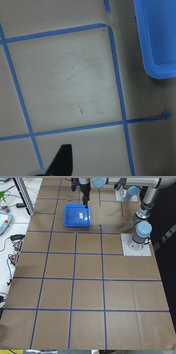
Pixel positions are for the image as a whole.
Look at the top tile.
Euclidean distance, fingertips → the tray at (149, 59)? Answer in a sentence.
The distance separating the tray at (149, 59) from the fingertips is 11.0 inches.
